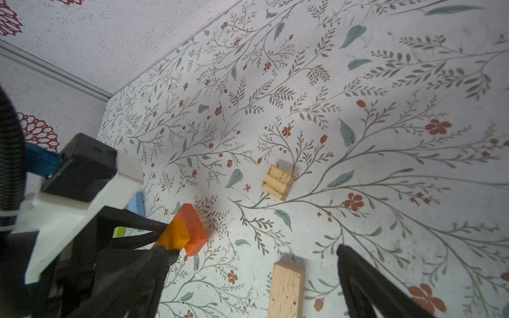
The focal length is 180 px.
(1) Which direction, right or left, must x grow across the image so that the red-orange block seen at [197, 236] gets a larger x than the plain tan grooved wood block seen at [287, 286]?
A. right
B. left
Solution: B
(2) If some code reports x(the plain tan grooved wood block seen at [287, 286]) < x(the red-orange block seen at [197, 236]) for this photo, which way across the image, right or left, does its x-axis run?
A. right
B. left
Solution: B
